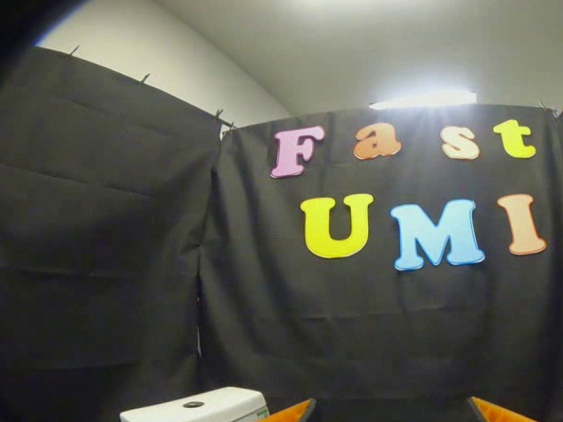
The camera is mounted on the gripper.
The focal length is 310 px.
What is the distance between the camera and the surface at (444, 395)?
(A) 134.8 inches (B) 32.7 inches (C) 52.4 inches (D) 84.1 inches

(B)

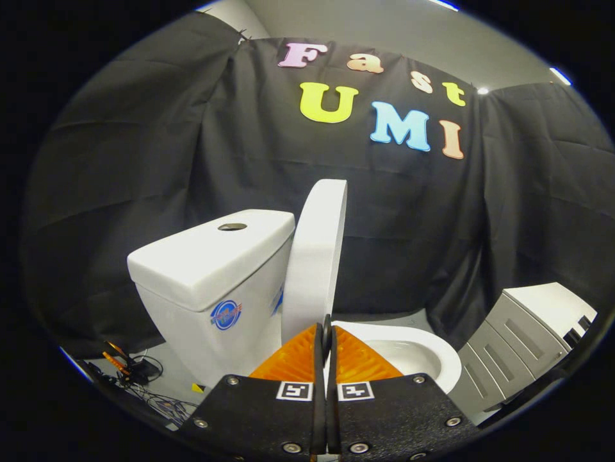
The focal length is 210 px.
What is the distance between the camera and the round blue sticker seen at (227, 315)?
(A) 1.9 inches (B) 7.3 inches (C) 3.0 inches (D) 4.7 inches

(B)

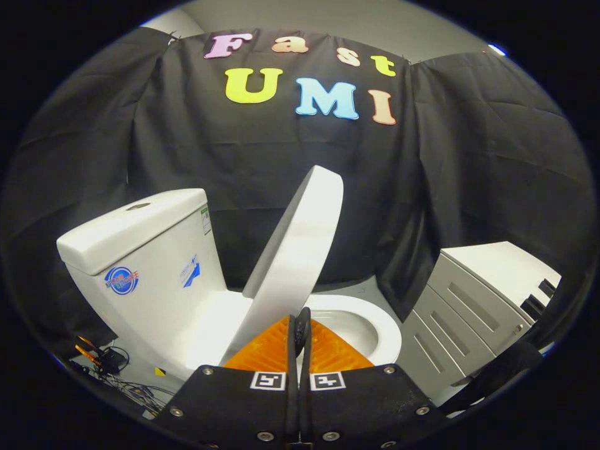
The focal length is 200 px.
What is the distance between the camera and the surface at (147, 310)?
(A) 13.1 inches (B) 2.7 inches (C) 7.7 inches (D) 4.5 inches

(C)

